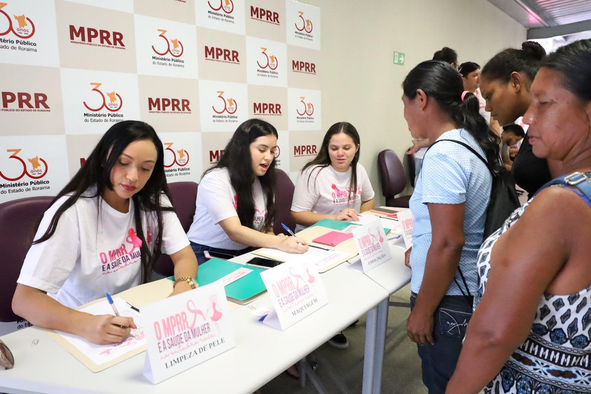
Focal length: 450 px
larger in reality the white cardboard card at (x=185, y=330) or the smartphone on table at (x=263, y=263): the white cardboard card
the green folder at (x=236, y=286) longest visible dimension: 0.4 m
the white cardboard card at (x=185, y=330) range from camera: 1.1 m
